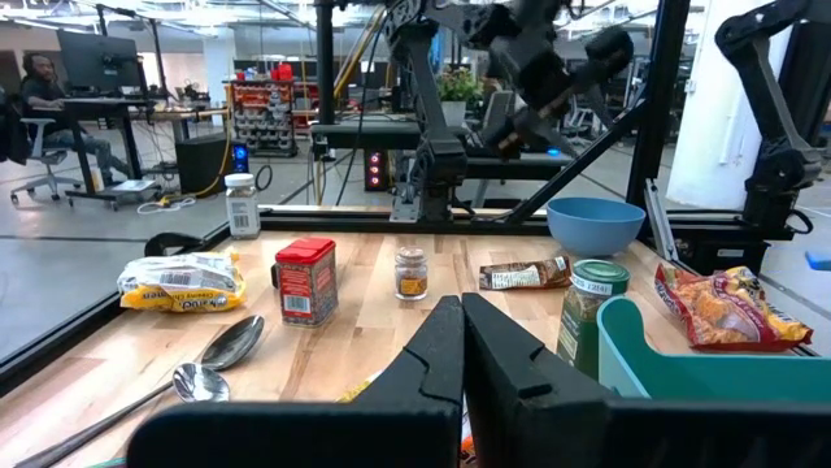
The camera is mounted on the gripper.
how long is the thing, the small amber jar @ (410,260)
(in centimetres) 6.4
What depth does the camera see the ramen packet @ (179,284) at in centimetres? 47.0
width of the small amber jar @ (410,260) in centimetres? 4.0
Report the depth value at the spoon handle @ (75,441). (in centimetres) 30.3
